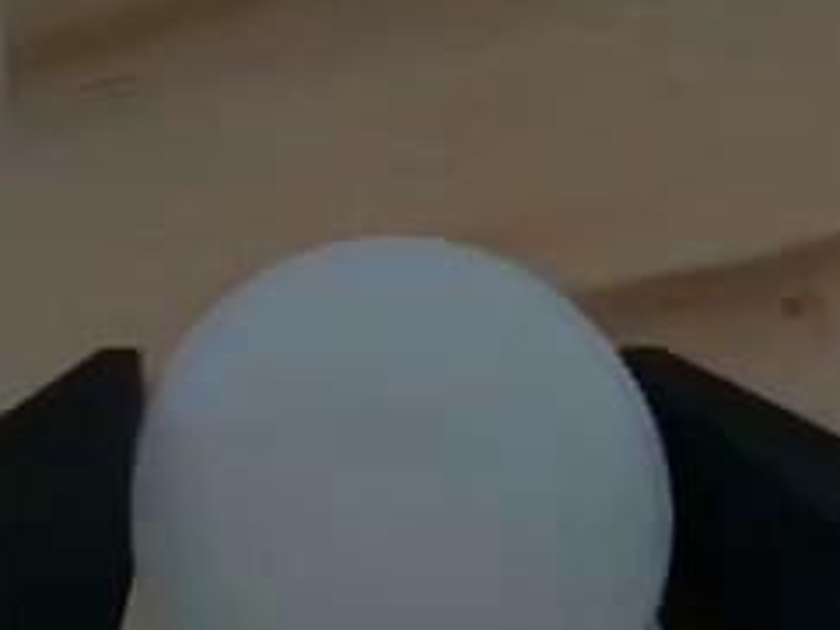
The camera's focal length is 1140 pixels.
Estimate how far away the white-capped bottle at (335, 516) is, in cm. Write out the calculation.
Actual span ≈ 4.3 cm
Endpoints: (134, 516), (673, 516)
Apparent span = 673 - 134 = 539 px
Distance = focal length · actual span / apparent span = 1140 · 4.3 / 539 = 9.1 cm
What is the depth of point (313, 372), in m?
0.095
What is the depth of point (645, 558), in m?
0.088
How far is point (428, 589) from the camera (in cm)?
8.9
